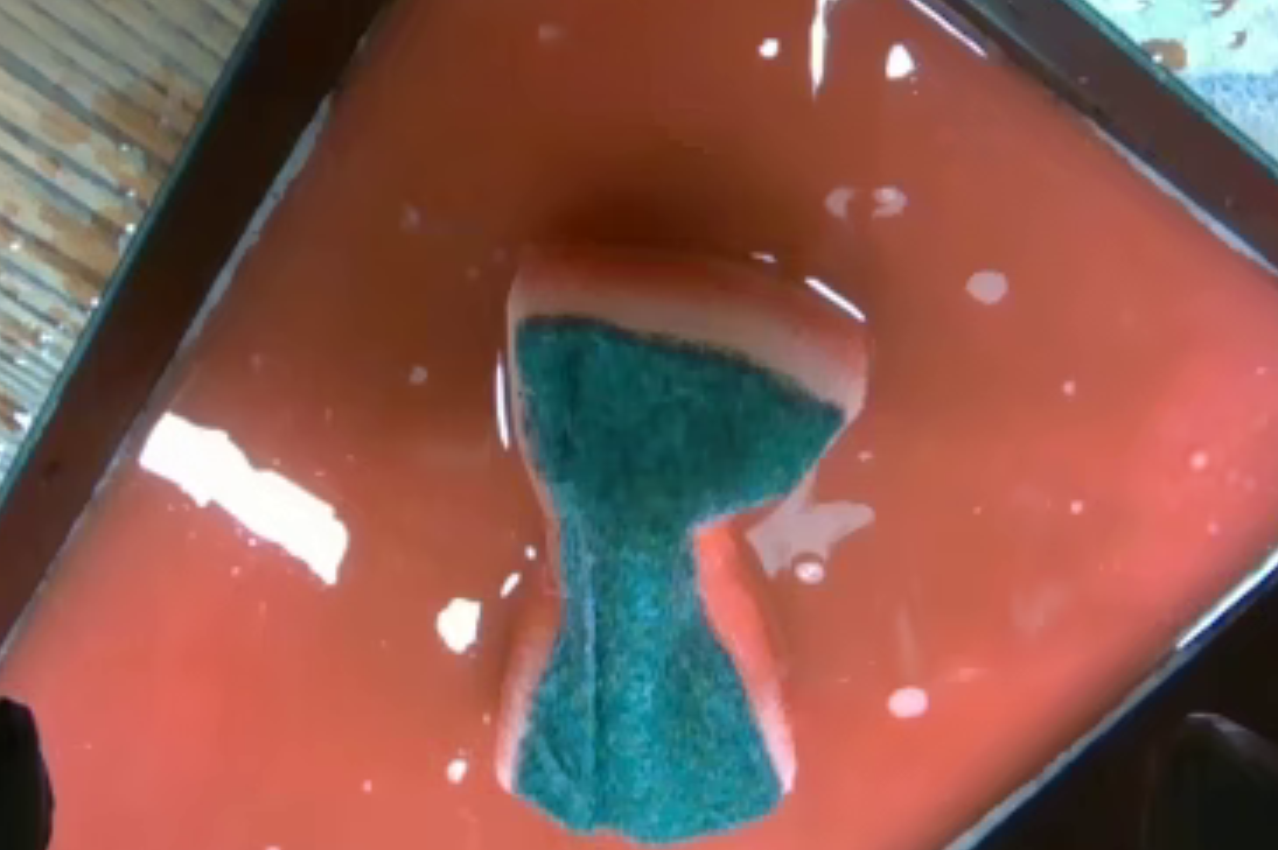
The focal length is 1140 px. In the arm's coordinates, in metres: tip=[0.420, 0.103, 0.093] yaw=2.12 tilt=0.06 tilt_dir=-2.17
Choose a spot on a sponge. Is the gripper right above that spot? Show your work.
Sponge: at (684, 362)
Spot straight below the gripper: (605, 419)
Gap right in the image ≈ 0.010 m
Gap up in the image ≈ 0.009 m
Image right, in the arm's axes = (cos(yaw), sin(yaw)) = (cos(2.12), sin(2.12)) = (-0.522, 0.853)
Image up, in the arm's axes = (-sin(yaw), cos(yaw)) = (-0.853, -0.522)
Move = gap right × image right + gap up × image up = 0.010 × (-0.522, 0.853) + 0.009 × (-0.853, -0.522) = (-0.013, 0.004) m
New position = tip + move = (0.420, 0.103) + (-0.013, 0.004) = (0.407, 0.107) m
Length of the move = √((-0.013)² + 0.004²) = 0.014 m
Lined up (within 0.02 m)? 0.014 < 0.02, so yes
